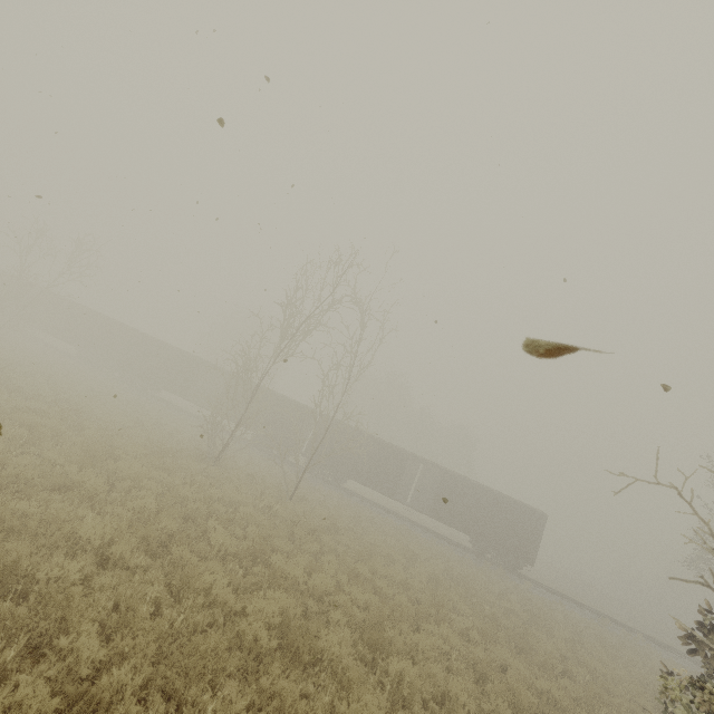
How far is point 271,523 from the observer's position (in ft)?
37.6

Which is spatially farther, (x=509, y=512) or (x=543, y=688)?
(x=509, y=512)

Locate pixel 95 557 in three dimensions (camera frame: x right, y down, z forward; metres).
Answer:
(-4.39, 3.36, 5.98)

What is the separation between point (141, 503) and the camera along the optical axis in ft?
27.0

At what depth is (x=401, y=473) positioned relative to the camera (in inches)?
1091

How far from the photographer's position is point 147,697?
395 centimetres

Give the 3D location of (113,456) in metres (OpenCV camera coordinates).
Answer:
(-7.79, 3.19, 11.41)

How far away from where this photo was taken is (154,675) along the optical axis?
4293mm

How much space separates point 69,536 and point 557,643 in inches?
628

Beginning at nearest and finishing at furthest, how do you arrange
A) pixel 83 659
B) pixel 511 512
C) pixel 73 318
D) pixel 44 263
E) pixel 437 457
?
pixel 83 659 < pixel 511 512 < pixel 73 318 < pixel 437 457 < pixel 44 263

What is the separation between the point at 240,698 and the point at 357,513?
18308mm

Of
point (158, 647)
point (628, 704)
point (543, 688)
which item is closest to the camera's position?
point (158, 647)

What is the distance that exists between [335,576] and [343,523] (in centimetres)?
713

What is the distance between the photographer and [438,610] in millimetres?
10789

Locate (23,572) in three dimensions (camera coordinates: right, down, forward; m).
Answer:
(-4.39, 2.85, 4.71)

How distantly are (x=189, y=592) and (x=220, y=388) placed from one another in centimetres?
3023

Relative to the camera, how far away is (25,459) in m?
7.92

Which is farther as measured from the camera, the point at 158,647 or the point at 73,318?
the point at 73,318

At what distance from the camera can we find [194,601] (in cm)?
581

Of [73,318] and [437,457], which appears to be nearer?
[73,318]

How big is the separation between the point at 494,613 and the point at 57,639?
13.3 m
